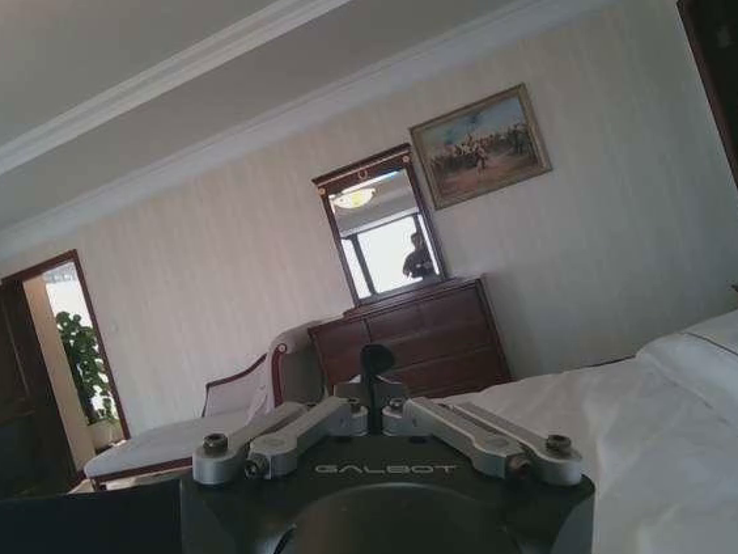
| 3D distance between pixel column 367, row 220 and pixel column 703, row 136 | 216cm |
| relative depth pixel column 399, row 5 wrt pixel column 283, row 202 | -98cm |
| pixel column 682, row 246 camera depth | 325cm |
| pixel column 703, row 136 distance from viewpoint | 318cm |
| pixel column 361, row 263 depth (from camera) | 373cm |
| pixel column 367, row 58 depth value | 344cm |
